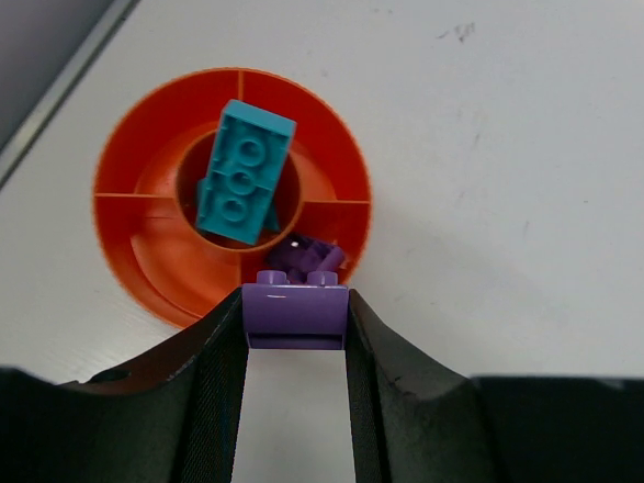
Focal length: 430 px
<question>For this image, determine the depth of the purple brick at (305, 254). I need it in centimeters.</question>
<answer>~25.7 cm</answer>
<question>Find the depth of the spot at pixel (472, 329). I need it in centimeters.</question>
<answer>~34.2 cm</answer>
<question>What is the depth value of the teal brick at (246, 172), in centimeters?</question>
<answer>~19.9 cm</answer>
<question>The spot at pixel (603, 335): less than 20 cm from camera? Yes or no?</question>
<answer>no</answer>
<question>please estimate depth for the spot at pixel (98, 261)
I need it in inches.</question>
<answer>~11.7 in</answer>
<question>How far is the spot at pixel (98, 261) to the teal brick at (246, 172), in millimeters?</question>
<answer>~164 mm</answer>
